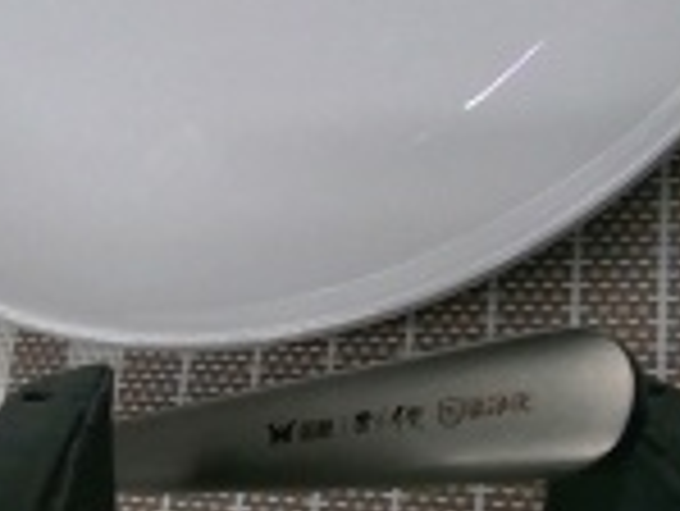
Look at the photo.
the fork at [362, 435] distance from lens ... 0.093 meters
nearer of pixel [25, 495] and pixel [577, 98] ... Pixel [25, 495]
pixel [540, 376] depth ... 0.088 meters
